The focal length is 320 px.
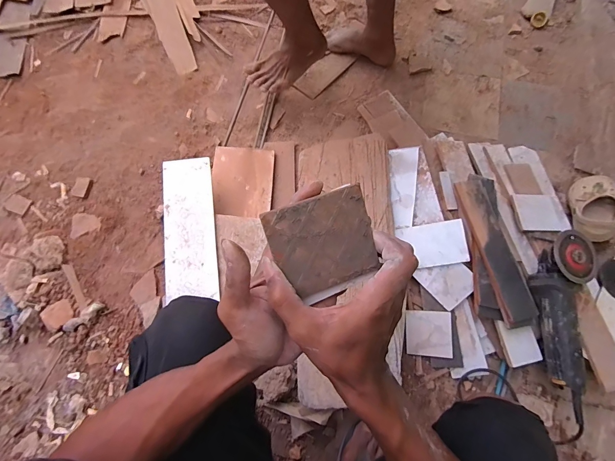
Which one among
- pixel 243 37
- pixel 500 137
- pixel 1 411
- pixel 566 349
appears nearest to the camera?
pixel 566 349

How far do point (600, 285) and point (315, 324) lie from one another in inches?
29.89

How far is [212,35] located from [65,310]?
0.80 m

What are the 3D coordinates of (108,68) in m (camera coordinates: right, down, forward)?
(-0.542, -0.440, 0.880)

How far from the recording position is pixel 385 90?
2.884 ft

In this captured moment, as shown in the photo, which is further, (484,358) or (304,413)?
(484,358)

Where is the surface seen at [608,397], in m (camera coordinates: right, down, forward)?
(0.620, 0.346, 0.668)

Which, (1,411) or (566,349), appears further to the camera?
(1,411)

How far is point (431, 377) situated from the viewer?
672 millimetres

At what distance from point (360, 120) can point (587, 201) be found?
1.798 ft

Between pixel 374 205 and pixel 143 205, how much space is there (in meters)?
0.55

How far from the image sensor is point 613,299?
672mm

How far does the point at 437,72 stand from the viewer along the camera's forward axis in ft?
2.93

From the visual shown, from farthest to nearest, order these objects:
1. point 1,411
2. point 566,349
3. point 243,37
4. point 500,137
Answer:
point 243,37 → point 500,137 → point 1,411 → point 566,349

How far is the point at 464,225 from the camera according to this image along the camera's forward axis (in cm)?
67.9

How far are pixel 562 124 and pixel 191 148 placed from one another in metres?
0.96

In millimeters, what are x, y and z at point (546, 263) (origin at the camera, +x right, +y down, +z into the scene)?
(465, 65, 630)

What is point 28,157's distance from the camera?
82.7 centimetres

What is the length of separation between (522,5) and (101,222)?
1.30 m

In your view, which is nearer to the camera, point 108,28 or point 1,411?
point 1,411

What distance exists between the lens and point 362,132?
0.84 m

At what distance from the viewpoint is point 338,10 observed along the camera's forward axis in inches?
37.45

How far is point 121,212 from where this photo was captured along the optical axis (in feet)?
2.58
